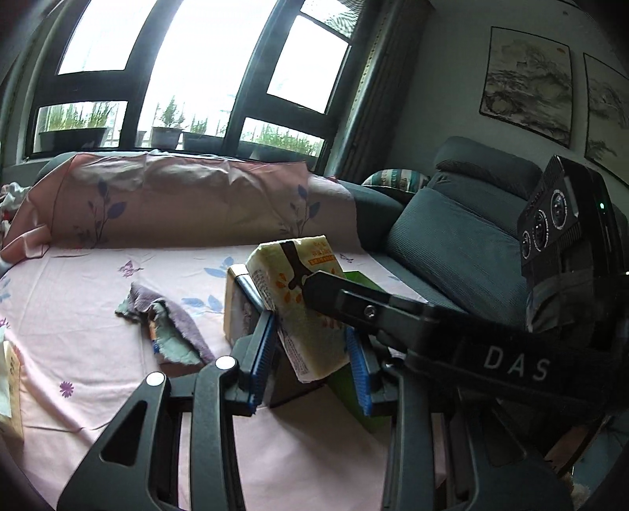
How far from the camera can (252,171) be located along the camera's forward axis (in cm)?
68.2

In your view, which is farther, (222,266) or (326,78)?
(326,78)

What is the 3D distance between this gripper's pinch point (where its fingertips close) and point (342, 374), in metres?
0.188

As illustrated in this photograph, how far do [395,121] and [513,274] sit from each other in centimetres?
122.5

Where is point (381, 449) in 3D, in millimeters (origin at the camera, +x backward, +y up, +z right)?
(-217, -235, 81)

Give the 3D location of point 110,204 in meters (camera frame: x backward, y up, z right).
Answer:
(-0.419, 0.129, -0.499)

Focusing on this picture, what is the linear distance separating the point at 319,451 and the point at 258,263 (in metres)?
0.235

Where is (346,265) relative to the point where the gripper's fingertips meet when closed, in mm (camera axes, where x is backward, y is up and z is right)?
(-574, 11, 90)

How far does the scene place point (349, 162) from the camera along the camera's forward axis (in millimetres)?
1344

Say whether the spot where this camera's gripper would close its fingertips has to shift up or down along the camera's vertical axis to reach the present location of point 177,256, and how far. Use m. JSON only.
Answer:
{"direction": "up", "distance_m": 0.037}

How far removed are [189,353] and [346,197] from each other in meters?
0.747

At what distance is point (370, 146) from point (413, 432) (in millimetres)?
1508

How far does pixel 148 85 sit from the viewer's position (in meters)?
0.720

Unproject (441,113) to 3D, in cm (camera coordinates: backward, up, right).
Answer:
(-115.3, 88.9, 78.0)

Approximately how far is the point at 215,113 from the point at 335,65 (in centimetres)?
84.2

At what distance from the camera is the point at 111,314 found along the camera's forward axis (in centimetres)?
27.2

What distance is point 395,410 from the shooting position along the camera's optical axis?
0.063 m

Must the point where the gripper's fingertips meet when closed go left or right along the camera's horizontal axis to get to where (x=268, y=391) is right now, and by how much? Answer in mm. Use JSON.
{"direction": "left", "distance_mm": 52}

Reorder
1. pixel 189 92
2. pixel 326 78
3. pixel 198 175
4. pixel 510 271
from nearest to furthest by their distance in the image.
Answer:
pixel 198 175
pixel 510 271
pixel 189 92
pixel 326 78

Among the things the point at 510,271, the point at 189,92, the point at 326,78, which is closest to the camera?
the point at 510,271

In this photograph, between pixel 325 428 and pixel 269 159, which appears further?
pixel 269 159

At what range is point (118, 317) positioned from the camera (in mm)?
275

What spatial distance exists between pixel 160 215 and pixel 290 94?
43.94 inches

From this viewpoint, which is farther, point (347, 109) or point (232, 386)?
point (347, 109)

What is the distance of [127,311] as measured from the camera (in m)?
0.289

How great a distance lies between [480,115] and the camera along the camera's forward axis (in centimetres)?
96.2

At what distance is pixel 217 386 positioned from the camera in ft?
0.205
